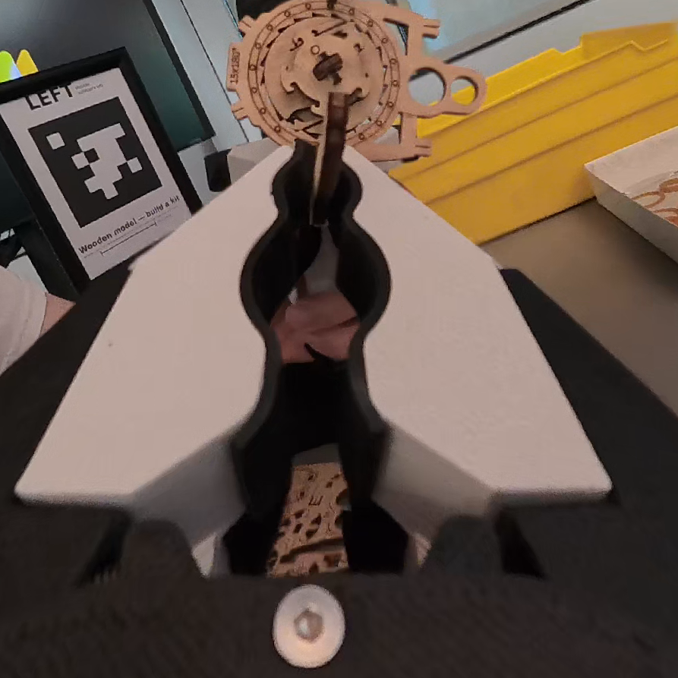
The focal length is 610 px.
Seen from the camera, the surface at (336, 341) lies at a depth of 11 inches.
The estimated distance from the surface at (568, 357) to the surface at (336, 341) is 8 inches.
The z-distance from the camera to the surface at (568, 357) is 3 inches.
